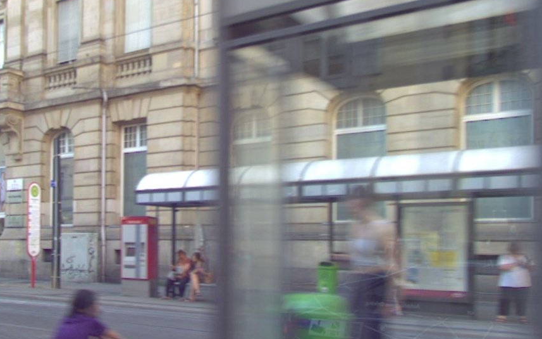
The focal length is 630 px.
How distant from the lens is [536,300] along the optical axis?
90.8 inches

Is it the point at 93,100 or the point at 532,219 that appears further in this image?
the point at 93,100

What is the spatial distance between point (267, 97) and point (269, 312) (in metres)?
8.32

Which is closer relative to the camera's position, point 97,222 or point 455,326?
point 455,326

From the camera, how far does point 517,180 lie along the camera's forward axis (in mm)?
10987

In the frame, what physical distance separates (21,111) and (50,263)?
18.8 feet

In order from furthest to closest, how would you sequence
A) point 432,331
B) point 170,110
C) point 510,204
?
point 170,110, point 510,204, point 432,331

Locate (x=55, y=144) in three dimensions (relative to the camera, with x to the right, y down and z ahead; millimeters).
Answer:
(-8046, -966, 22905)

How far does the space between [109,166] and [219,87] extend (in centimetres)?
1899

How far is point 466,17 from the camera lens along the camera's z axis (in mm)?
2599

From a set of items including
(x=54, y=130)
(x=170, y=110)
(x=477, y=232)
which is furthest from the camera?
(x=54, y=130)

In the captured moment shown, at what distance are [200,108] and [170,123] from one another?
43.4 inches

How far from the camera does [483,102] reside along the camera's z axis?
17413 mm

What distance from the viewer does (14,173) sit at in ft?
75.5

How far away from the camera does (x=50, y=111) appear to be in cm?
2227

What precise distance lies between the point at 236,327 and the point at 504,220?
860 cm

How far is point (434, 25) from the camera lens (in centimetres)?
253

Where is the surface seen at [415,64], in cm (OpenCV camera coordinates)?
(86, -62, 426)

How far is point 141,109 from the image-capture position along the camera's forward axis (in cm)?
2082

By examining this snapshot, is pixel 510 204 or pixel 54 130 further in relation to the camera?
pixel 54 130

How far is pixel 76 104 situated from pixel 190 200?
32.3 feet

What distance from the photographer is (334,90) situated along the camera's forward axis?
18.6 metres

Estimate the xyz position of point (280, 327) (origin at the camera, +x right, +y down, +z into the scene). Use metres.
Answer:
(0.15, 2.70, 11.17)
